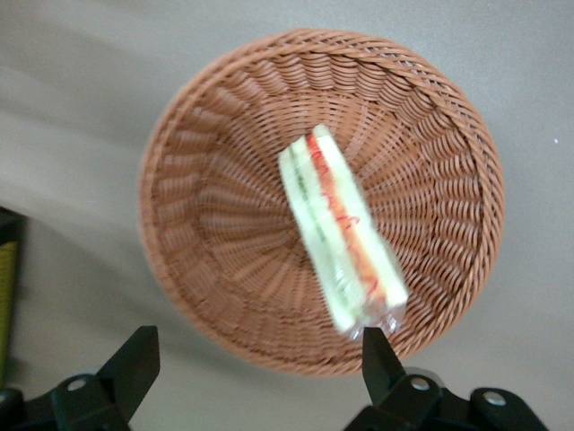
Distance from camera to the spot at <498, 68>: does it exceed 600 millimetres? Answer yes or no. no
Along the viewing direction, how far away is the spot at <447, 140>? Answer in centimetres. approx. 26.4 centimetres
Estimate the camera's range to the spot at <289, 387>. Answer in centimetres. approx. 41.0 centimetres
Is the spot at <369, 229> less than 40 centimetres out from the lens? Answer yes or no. yes
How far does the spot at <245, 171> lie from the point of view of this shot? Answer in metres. approx. 0.314 metres
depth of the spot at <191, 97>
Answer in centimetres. approx. 25.9 centimetres
